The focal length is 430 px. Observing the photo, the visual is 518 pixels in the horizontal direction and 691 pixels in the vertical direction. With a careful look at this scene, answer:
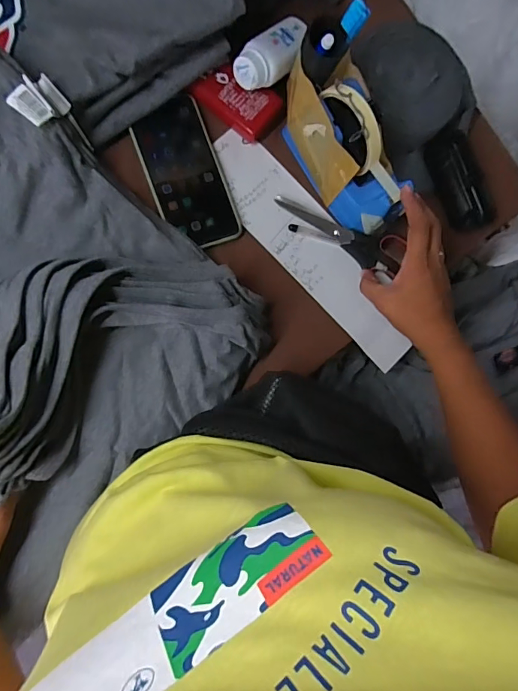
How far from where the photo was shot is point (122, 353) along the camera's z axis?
0.416 meters

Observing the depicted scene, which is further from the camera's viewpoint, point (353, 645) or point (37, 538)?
point (37, 538)

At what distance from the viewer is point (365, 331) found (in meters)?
0.482

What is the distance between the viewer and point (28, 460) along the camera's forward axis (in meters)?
0.357

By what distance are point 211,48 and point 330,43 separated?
5.34 inches

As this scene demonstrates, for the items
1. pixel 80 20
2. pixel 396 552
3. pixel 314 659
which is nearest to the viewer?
pixel 314 659

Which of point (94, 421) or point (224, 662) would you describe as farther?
point (94, 421)

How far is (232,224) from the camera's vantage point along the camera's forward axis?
1.526 feet

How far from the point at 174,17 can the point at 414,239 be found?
0.303 m

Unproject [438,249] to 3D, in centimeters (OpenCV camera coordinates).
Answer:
(18.0, -9.6, 43.2)

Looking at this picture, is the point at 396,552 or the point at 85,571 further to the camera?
the point at 85,571

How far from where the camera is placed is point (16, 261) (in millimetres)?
429

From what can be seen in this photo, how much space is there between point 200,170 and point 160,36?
0.399 ft

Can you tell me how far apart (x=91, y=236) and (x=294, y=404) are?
0.849 feet

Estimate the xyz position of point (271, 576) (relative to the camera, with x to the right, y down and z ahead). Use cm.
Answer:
(0.5, 9.8, 18.2)

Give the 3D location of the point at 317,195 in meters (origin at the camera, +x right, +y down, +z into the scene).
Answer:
(0.067, -0.170, 0.488)

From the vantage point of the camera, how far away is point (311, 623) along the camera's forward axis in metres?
0.168

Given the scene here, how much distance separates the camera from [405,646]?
0.154m

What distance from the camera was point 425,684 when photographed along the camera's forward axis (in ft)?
0.467

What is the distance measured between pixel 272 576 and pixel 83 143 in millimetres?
420

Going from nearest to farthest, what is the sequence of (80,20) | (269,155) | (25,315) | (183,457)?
(183,457)
(25,315)
(80,20)
(269,155)

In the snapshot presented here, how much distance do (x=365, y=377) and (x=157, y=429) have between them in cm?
28.0

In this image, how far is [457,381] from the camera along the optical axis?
390mm
